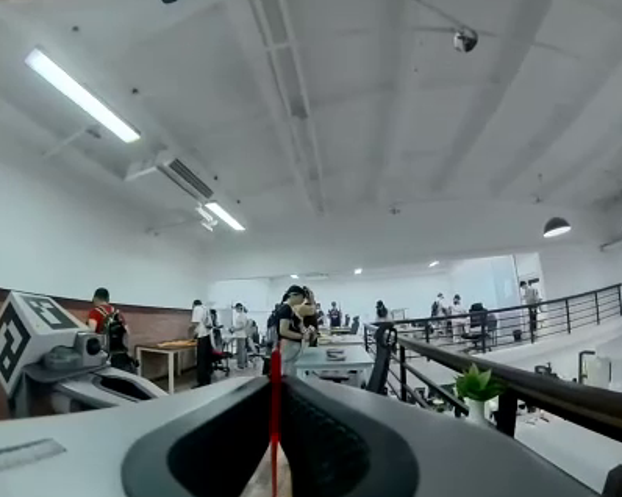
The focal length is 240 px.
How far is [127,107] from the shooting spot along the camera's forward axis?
187.2cm

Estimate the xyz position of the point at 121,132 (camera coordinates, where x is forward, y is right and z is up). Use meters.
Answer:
(1.606, -1.651, 1.079)

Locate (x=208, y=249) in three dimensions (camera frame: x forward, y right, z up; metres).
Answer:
(5.167, -2.374, 0.000)

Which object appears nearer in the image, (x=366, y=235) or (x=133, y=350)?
(x=133, y=350)

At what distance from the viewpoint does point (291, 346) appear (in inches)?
96.10

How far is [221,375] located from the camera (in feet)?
13.72

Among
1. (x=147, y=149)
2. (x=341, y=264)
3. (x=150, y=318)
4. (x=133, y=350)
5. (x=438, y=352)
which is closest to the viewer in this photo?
(x=438, y=352)

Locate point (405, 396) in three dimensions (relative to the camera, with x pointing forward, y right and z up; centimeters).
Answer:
(171.6, 81.5, -120.9)

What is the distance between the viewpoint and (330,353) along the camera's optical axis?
2587mm

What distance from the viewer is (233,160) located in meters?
3.15

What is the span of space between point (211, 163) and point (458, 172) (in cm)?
434.5

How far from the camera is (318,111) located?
2.69 metres

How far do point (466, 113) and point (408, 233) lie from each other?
2578 mm

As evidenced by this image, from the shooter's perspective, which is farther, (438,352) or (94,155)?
(94,155)

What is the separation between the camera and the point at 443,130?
3.13 metres

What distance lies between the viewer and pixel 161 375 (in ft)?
11.28

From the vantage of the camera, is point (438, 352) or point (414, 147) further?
point (414, 147)

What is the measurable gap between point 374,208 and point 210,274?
389.9cm

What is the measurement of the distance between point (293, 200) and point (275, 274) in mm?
1567

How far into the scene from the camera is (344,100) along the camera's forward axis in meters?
2.57

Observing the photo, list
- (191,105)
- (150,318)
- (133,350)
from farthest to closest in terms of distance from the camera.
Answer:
(150,318) → (133,350) → (191,105)

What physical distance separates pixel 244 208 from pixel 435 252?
13.029ft

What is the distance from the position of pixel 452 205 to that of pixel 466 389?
5.12 meters
